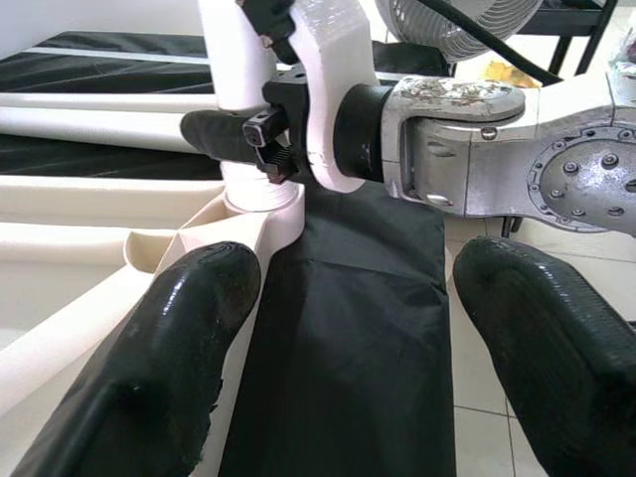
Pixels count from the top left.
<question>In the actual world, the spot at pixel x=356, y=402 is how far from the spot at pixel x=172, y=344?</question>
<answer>Taking depth into account, the spot at pixel x=356, y=402 and the spot at pixel x=172, y=344 are 17.4 cm apart.</answer>
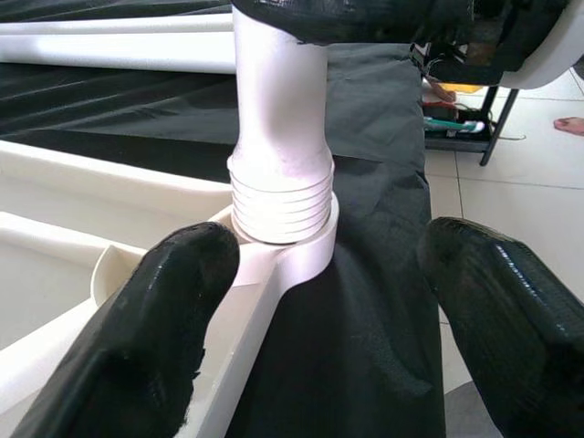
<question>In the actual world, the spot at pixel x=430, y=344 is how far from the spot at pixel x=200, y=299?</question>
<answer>Taking depth into account, the spot at pixel x=430, y=344 and the spot at pixel x=200, y=299 are 14.0 cm apart.</answer>
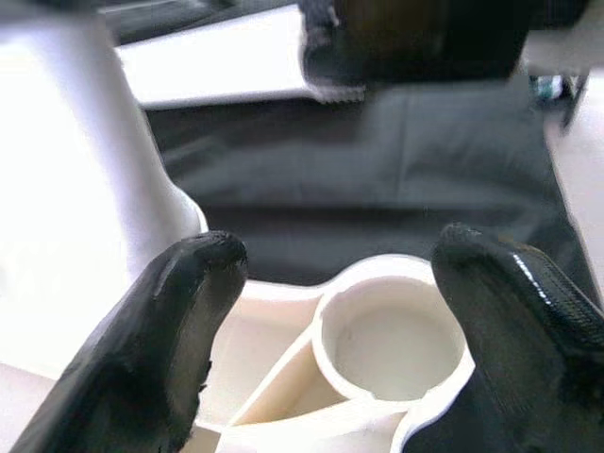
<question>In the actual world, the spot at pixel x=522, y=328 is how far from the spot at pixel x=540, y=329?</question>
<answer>Taking depth into account, the spot at pixel x=522, y=328 and the spot at pixel x=540, y=329 are 0.4 cm apart.</answer>
